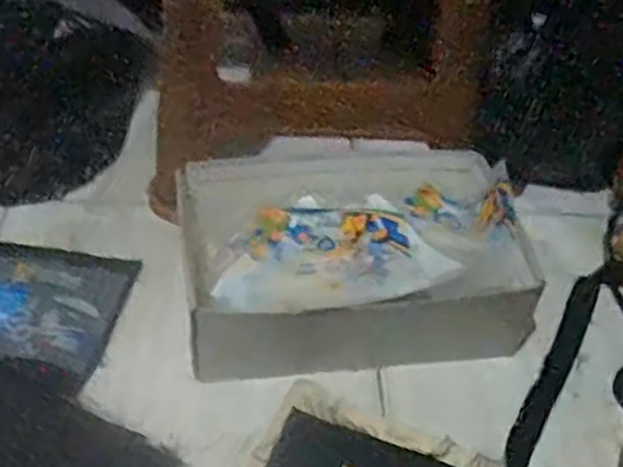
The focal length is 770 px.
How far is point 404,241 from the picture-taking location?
74.9 centimetres

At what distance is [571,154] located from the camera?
88.9 cm

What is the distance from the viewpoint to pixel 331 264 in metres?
0.73

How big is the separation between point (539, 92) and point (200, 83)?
0.39 metres

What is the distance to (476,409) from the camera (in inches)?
27.01

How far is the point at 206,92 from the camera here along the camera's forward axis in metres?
0.82

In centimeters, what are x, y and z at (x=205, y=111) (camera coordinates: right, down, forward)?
(-11.4, -13.1, 82.2)

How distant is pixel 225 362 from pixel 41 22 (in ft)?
1.41

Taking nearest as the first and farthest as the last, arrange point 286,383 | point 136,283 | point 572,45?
point 286,383 → point 136,283 → point 572,45

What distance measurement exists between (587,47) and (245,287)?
46.3 centimetres

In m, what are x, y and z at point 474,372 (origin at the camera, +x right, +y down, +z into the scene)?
(0.149, 0.128, 0.711)

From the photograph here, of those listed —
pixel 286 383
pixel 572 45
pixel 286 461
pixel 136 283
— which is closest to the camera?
pixel 286 461

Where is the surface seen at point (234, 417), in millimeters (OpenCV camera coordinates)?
(-66, 158, 659)

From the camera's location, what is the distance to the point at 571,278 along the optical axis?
794mm

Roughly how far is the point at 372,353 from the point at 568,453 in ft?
0.61

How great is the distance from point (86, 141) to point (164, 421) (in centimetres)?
36.3

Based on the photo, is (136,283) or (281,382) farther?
(136,283)

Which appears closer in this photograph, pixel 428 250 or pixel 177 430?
pixel 177 430

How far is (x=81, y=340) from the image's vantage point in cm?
70.0

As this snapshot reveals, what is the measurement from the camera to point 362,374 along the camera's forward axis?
0.69 metres

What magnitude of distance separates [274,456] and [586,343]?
12.93 inches

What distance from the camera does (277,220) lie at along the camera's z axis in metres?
0.76

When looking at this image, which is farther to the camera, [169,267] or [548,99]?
[548,99]
